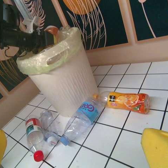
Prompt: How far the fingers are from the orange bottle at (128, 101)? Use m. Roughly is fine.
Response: 0.40

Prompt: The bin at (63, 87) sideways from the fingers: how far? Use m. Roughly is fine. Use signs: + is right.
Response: -0.03

